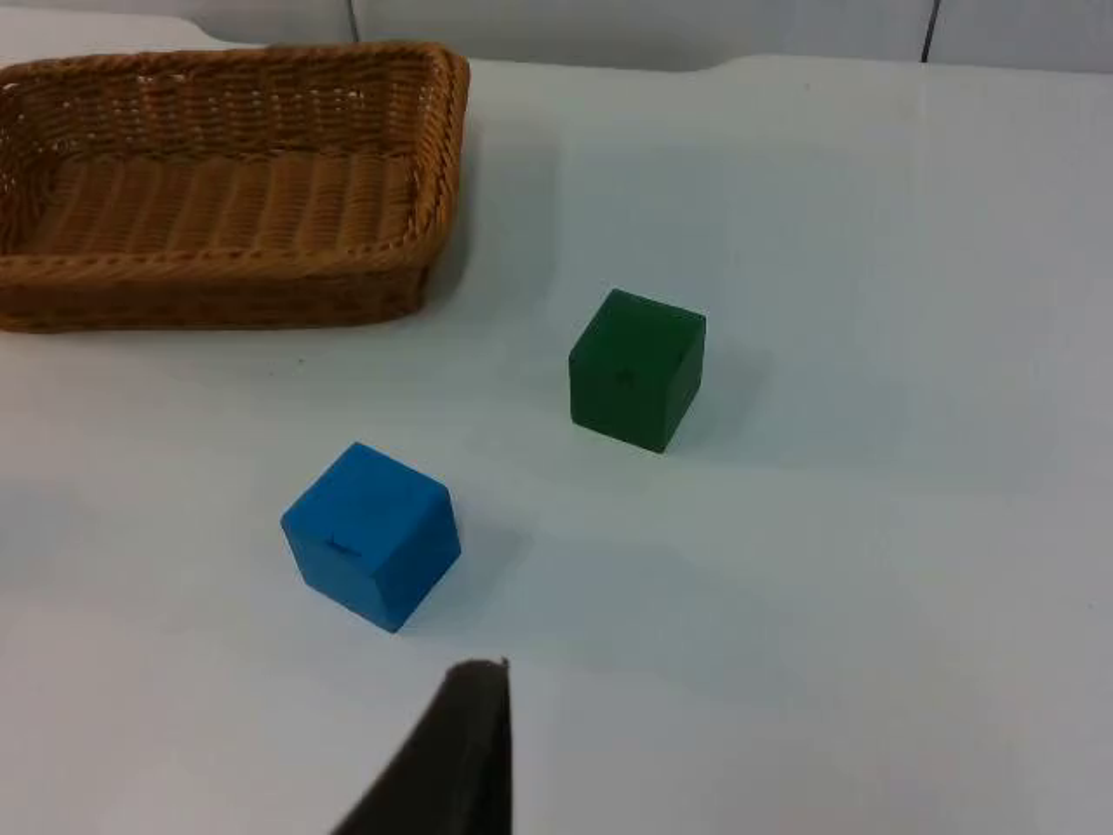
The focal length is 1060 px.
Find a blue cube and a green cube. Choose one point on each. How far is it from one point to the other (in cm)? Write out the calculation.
Blue cube: pixel (373, 538), depth ≈ 41.6 cm
Green cube: pixel (635, 364), depth ≈ 46.7 cm
Offset in the image plane ≈ 12.9 cm
Depth offset = 46.7 − 41.6 = 5.1 cm
Distance = √(offset in the image plane² + depth offset²) = √(12.9² + 5.1²) = 13.9 cm
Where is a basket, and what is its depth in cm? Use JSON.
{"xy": [240, 187], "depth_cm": 62.8}
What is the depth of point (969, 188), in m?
0.608
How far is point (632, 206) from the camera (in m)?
0.615
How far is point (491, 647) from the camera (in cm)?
43.4
